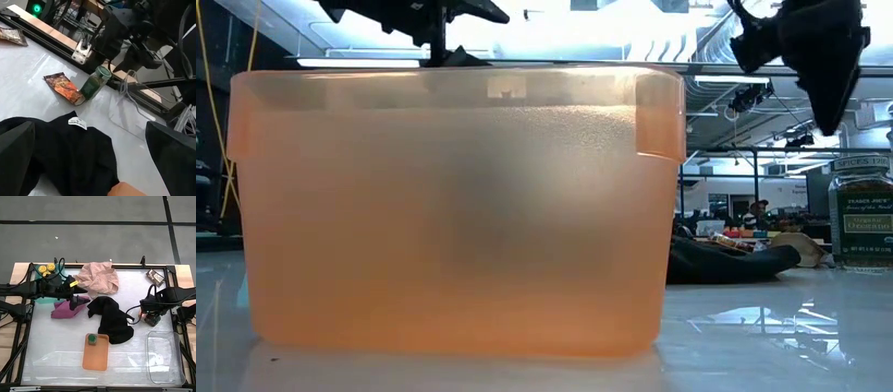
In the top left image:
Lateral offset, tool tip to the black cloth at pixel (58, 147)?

4.3 cm to the left

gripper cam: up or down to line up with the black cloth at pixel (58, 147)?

down

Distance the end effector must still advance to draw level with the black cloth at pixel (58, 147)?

approx. 18.4 cm

